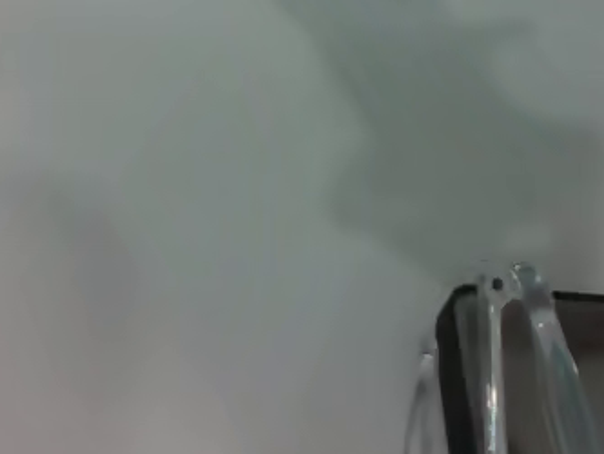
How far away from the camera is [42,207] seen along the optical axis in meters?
0.311

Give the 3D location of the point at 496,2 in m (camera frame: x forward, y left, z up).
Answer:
(0.400, -0.072, 0.083)

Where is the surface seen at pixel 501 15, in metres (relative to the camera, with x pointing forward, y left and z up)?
(0.396, -0.073, 0.078)

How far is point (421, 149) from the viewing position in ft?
1.156

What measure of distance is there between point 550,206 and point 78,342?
0.501 feet

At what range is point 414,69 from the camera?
1.221ft

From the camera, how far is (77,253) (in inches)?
12.04

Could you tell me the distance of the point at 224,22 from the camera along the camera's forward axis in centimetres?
36.7

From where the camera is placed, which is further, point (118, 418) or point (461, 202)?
point (461, 202)

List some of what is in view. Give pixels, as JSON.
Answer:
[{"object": "glasses", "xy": [519, 420]}]

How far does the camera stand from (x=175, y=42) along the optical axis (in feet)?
1.173

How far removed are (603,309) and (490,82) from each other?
0.348ft

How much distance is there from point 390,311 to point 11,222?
10.8cm

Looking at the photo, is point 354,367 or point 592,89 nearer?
point 354,367

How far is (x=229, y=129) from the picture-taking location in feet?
1.119

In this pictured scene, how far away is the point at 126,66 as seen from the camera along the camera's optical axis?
0.347 m

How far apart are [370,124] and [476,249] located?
0.180 feet
